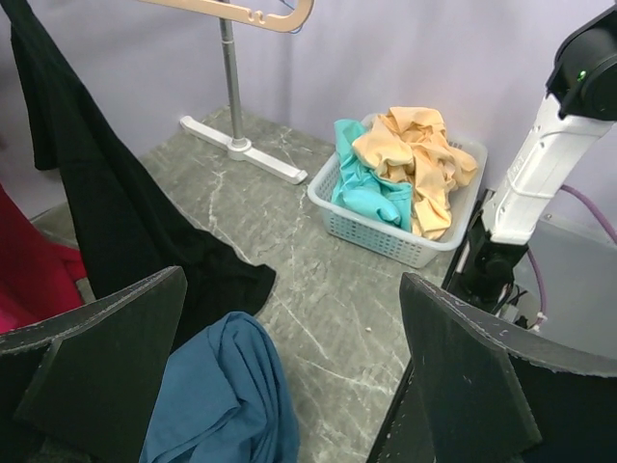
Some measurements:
Prompt: Give the depth of the blue t-shirt at (217, 395) relative to the camera. Report lengths in cm. Number only.
Response: 35.4

Prompt: If I'm looking through this camera, how far away is the point at (616, 204), in cm? Number only.
Response: 71.7

Prompt: I want to know how far the point at (501, 82) is from the camera. Report lengths in cm. Number only.
Response: 69.3

Prompt: Of the point at (461, 206) and the point at (456, 444), which lies nearer to the camera?
Response: point at (456, 444)

Prompt: How much is the distance from the blue t-shirt at (217, 395) to the point at (327, 212), in cm? Number only.
Response: 38.0

Prompt: Less than 32 centimeters between the lens and the point at (380, 121)? Answer yes or no.
Response: no

Prompt: Give me the direct distance from the point at (456, 444) to the point at (501, 82). Report lengths in cm. Number only.
Response: 76.0

Prompt: For the log: distance between the point at (578, 172) and the point at (616, 204), in cm? Number only.
Response: 9.6

